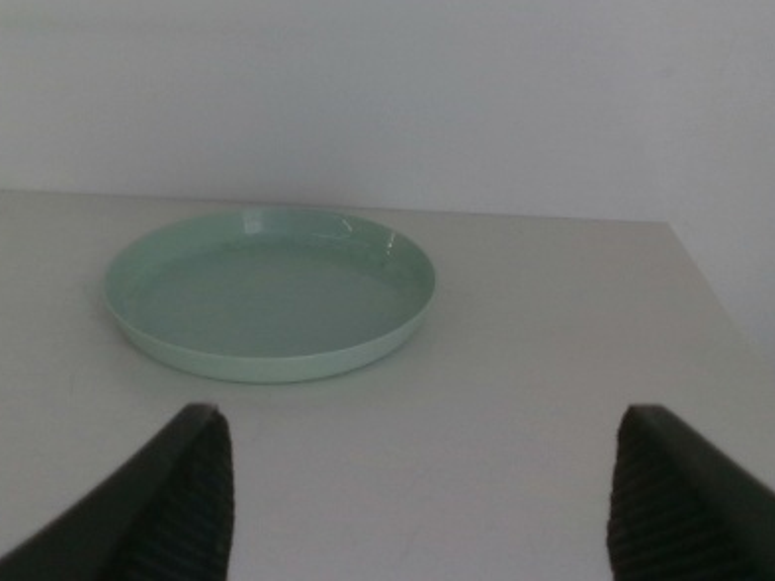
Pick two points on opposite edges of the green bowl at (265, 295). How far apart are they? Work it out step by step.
Real size ≈ 18.2 cm
Edge pixels: (105, 295), (431, 295)
Apparent size = 431 - 105 = 326 px
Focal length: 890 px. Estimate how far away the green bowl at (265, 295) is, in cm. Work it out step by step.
Depth = focal length * real size / apparent size = 890 * 18.2 / 326 = 49.7 cm
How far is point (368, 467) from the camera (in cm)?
38.5
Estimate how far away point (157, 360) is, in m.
0.459
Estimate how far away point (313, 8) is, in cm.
59.4
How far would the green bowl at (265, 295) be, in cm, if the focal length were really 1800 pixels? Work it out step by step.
Depth = focal length * real size / apparent size = 1800 * 18.2 / 326 = 100.5 cm
